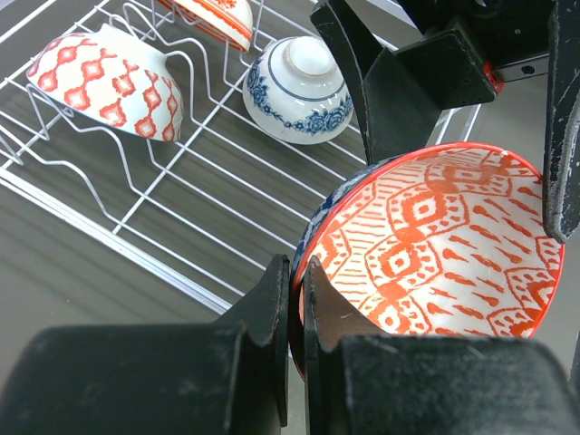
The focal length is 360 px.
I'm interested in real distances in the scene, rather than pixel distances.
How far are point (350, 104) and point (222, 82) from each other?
0.497 feet

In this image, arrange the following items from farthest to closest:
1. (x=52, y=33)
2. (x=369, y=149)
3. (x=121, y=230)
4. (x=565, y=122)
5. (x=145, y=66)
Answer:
1. (x=52, y=33)
2. (x=121, y=230)
3. (x=145, y=66)
4. (x=369, y=149)
5. (x=565, y=122)

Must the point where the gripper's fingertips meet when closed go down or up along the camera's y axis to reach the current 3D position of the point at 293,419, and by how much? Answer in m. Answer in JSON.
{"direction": "down", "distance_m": 0.149}

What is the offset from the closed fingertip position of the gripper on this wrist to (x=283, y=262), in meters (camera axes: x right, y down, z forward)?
(-0.005, -0.003, -0.017)

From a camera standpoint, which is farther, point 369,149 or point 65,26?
point 65,26

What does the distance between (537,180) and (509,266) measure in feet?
0.145

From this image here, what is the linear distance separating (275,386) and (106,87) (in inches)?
9.78

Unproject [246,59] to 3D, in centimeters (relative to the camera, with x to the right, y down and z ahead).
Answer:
(-5.4, -18.1, 40.1)

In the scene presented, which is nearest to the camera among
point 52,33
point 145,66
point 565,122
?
point 565,122

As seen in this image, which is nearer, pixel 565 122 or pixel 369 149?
pixel 565 122

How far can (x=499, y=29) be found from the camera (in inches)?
6.66

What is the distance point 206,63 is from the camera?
0.359m

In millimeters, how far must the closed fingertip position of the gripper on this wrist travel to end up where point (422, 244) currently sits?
63

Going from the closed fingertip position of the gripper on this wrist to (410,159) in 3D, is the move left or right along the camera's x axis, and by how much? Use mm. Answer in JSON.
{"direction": "right", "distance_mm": 40}

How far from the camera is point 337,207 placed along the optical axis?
0.381 feet

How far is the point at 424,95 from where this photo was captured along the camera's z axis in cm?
21.5

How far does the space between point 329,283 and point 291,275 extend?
0.017m

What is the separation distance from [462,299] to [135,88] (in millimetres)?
248

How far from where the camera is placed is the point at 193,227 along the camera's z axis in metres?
0.328

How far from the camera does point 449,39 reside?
0.174 m

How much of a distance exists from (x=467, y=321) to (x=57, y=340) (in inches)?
6.79

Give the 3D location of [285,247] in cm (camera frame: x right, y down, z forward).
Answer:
(-0.8, 2.8, 34.0)

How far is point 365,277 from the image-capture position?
0.167 metres

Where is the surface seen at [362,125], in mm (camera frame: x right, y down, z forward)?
(38, -53, 201)

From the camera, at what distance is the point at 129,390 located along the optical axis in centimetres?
3.1

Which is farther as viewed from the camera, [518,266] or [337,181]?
[337,181]

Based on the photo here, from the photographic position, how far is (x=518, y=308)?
0.155 m
